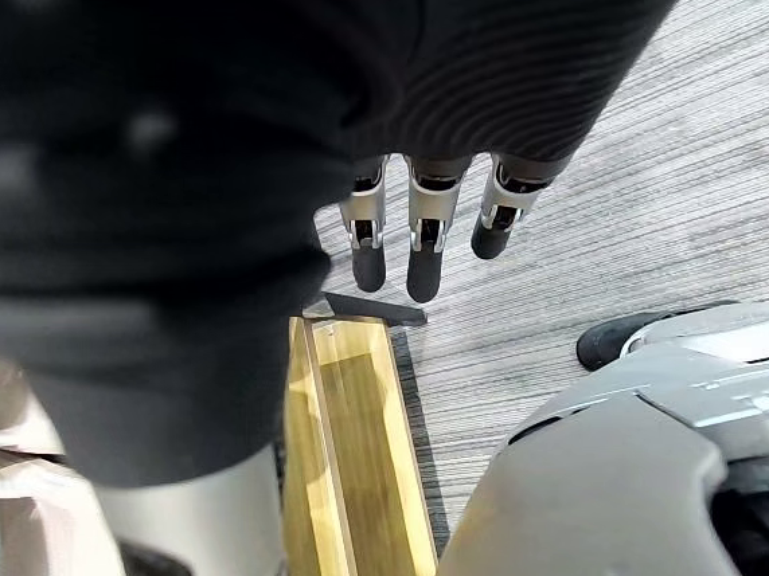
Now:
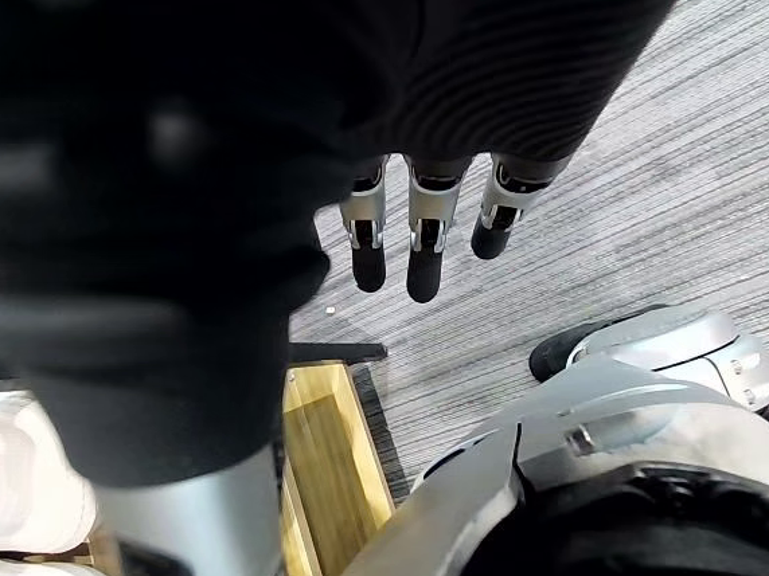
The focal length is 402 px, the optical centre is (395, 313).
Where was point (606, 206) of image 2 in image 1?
[687, 189]
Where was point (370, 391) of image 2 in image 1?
[405, 356]
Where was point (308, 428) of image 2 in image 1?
[342, 385]
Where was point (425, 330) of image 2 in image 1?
[468, 301]
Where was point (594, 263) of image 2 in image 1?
[664, 250]
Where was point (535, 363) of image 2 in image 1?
[584, 347]
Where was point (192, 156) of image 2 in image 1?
on the gripper
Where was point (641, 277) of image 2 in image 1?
[714, 270]
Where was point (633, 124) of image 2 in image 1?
[730, 102]
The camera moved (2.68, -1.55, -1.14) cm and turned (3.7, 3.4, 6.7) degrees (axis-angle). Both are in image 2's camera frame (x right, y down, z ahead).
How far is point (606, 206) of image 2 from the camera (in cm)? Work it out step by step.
In image 1: (687, 189)
Lens distortion: small
Corrected for the turn = (687, 189) rotated by (-3.7, -3.4, -6.7) degrees = (633, 191)
Parallax in x = 633 − 606 = 27 px
Pixels from centre = 633 − 395 = 238 px
Depth = (focal length × move right − pixels from centre × move ahead) / parallax = (402 × 2.68 − 238 × (-1.14)) / 27 = (1077.36 − (-271.32)) / 27 = 1348.68 / 27 = 50.0 cm
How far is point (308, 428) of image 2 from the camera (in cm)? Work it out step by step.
In image 1: (342, 385)
Lens distortion: small
Corrected for the turn = (342, 385) rotated by (-3.7, -3.4, -6.7) degrees = (327, 420)
Parallax in x = 327 − 308 = 19 px
Pixels from centre = 327 − 395 = -68 px
Depth = (focal length × move right − pixels from centre × move ahead) / parallax = (402 × 2.68 − (-68) × (-1.14)) / 19 = (1077.36 − 77.52) / 19 = 999.84 / 19 = 52.6 cm
